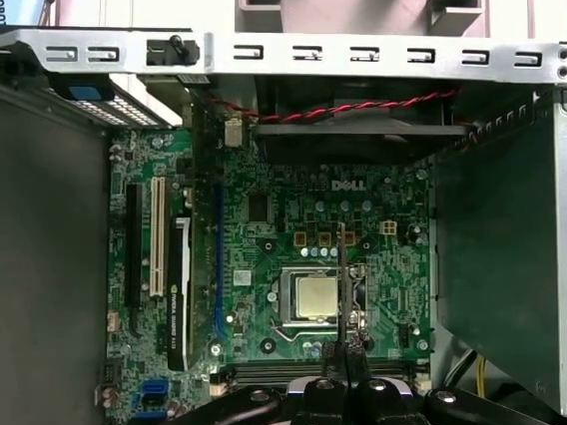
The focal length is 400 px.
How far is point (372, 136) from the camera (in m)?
0.173
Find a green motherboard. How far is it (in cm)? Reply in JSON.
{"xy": [225, 267], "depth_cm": 29.8}
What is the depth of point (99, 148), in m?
0.288
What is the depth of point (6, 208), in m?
0.197
